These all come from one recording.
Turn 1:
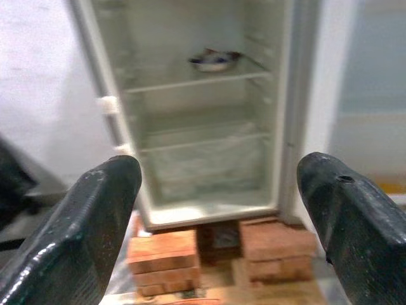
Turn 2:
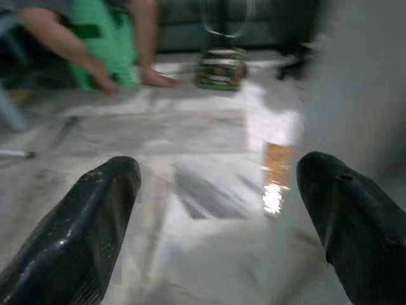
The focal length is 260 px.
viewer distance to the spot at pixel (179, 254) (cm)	81.8
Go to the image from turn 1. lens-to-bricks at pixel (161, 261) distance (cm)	75.0
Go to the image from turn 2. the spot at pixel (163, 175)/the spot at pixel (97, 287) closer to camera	spot at pixel (97, 287)
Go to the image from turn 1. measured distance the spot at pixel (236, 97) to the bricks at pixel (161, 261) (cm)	59.7
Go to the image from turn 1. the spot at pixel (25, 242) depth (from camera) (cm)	5.7
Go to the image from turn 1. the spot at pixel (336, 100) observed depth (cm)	46.1
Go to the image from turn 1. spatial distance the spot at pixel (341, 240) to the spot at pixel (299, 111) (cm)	54.0
